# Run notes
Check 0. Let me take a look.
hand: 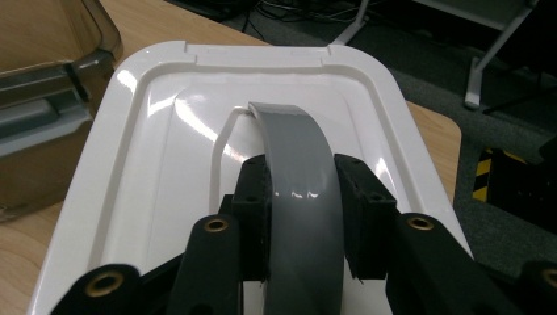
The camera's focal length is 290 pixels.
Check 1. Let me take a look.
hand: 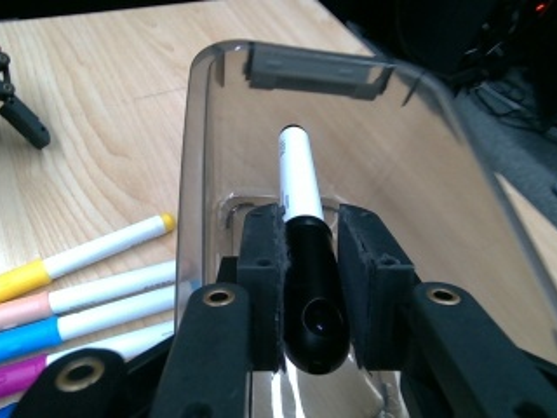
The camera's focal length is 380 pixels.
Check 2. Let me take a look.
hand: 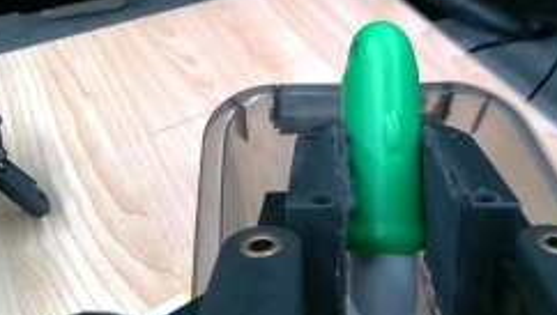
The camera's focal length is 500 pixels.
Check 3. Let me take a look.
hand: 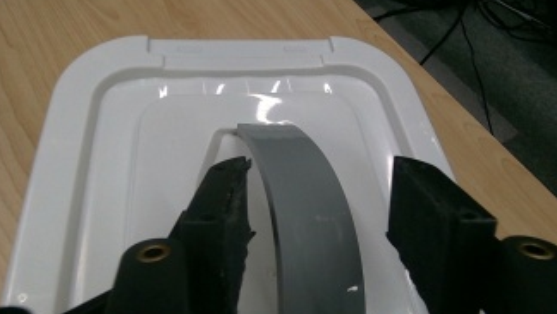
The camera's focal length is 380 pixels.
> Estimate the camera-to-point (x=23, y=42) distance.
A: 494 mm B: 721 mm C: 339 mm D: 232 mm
C: 339 mm
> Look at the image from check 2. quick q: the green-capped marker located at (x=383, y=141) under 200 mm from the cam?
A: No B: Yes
B: Yes
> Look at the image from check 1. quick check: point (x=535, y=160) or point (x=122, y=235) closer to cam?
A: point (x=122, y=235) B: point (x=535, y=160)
A: point (x=122, y=235)
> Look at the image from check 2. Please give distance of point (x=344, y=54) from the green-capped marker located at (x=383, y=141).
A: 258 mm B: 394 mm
B: 394 mm
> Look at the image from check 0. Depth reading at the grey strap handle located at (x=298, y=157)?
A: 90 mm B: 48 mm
A: 90 mm
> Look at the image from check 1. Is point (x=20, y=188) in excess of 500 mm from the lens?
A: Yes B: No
B: No
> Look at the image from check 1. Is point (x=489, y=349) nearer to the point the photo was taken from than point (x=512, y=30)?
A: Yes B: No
A: Yes
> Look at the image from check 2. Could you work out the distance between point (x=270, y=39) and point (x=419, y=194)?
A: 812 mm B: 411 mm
B: 411 mm
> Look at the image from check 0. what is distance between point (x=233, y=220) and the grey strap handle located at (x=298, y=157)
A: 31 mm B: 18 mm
A: 31 mm
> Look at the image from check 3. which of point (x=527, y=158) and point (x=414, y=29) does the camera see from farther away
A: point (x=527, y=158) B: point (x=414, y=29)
B: point (x=414, y=29)
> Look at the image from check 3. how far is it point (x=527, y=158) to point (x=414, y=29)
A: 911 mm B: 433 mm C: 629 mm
C: 629 mm
